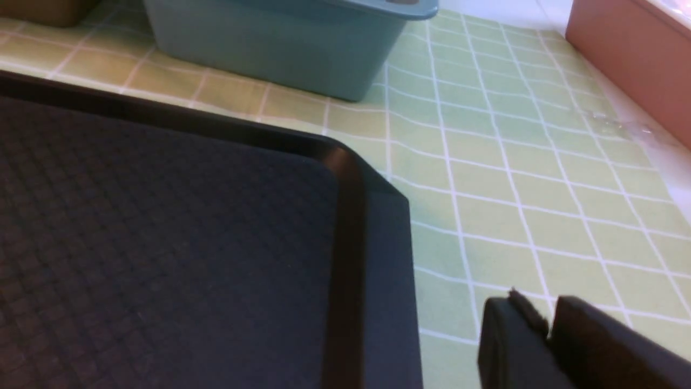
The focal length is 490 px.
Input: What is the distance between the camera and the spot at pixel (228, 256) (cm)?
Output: Around 23.9 cm
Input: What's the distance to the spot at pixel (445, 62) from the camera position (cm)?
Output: Around 43.9 cm
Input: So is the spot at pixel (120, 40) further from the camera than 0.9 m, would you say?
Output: No
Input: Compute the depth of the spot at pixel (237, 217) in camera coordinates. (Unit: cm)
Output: Around 25.8 cm
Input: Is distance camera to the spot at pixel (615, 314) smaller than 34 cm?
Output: Yes
